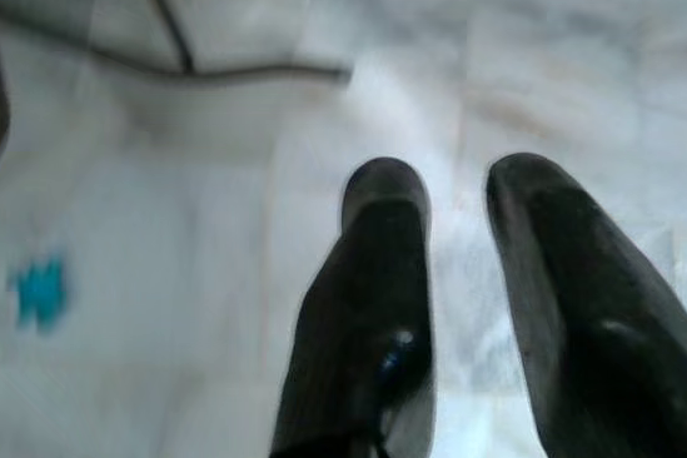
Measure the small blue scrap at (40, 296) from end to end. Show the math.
Physical size ≈ 9.8 cm
Edges: (37, 264), (45, 331)
Size in pixels = √((45 - 37)² + (331 - 264)²) = 67 px
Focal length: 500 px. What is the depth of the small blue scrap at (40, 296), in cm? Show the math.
Depth = focal length · physical size / size in pixels = 500 · 9.8 / 67 = 73.1 cm
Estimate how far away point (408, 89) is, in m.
0.804
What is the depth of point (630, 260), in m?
0.063
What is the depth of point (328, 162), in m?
0.771
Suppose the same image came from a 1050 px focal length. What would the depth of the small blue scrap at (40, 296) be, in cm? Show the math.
Depth = focal length · physical size / size in pixels = 1050 · 9.8 / 67 = 153.6 cm
